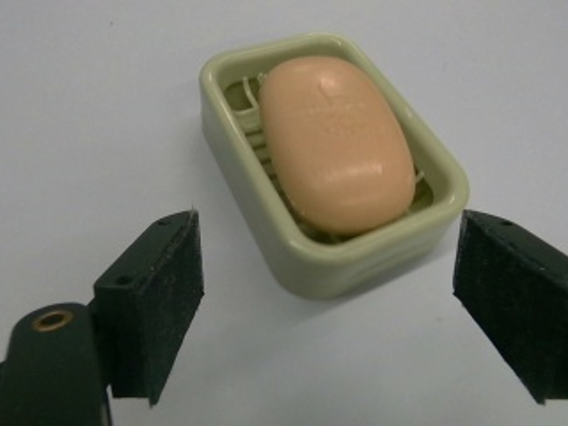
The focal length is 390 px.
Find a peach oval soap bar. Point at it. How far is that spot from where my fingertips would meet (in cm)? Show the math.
Where the fingertips would meet: pixel (320, 238), depth ≈ 11.4 cm
Peach oval soap bar: pixel (332, 132), depth ≈ 15.6 cm
Forward = object depth - fingertip depth = 15.6 - 11.4 = 4.2 cm
Right of the fingertips ≈ 0.9 cm
Down from the fingertips ≈ -4.0 cm
Distance = √(forward² + right² + down²) = √(4.2² + 0.9² + (-4.0)²) = 5.9 cm
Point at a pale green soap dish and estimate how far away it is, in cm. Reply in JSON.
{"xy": [322, 263], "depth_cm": 13.7}
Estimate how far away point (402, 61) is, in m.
0.248
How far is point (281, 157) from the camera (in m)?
0.156
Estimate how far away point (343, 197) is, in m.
0.145
